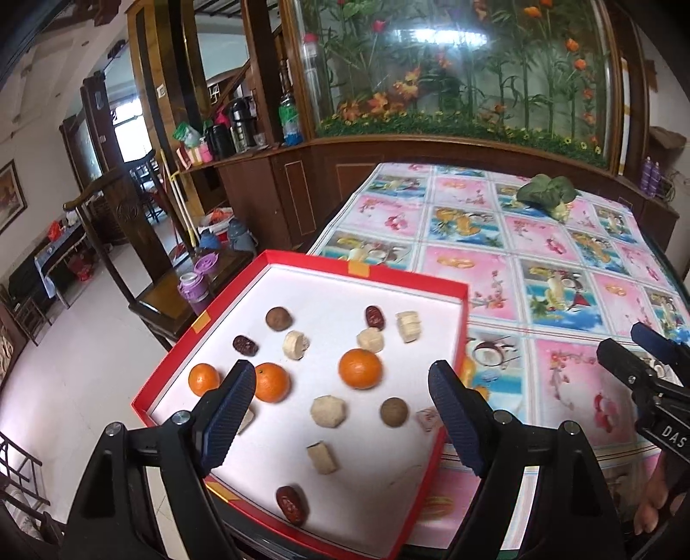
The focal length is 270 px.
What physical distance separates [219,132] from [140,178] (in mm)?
2457

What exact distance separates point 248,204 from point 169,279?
0.842 m

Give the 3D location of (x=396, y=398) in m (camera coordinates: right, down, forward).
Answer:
(0.041, 0.081, 0.186)

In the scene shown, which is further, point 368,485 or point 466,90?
point 466,90

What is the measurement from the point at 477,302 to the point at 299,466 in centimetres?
25.4

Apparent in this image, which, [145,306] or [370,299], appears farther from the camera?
[145,306]

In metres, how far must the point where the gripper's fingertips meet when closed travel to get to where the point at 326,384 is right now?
0.100

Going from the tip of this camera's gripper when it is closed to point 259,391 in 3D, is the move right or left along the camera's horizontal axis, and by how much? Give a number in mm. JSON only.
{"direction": "left", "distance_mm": 66}

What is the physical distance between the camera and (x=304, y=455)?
17.3cm

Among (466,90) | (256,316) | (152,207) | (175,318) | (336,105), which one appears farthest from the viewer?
(152,207)

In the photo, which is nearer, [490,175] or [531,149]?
[490,175]

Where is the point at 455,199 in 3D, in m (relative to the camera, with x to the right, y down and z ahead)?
(0.236, -0.192, 0.497)

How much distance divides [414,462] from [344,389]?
0.085 m

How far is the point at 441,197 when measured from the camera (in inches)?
19.88

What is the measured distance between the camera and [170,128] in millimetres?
1368

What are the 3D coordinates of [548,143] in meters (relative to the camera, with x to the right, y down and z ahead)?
(1.077, -0.773, 0.909)

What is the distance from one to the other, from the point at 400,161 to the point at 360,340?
4.191 ft

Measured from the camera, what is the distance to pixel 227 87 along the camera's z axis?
138.0cm

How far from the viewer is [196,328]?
0.260 m

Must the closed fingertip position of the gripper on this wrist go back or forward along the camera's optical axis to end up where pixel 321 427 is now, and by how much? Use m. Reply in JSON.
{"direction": "forward", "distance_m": 0.059}

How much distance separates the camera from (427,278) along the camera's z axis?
272 millimetres

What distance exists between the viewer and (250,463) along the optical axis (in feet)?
0.555

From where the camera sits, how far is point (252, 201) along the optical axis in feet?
5.078

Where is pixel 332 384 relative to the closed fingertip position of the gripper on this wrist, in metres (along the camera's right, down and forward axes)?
(-0.008, 0.045, 0.087)

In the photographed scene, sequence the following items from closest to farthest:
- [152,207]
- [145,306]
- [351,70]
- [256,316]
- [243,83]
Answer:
[256,316], [145,306], [351,70], [243,83], [152,207]

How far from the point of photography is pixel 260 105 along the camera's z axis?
48.41 inches

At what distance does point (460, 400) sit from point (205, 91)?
2380 mm
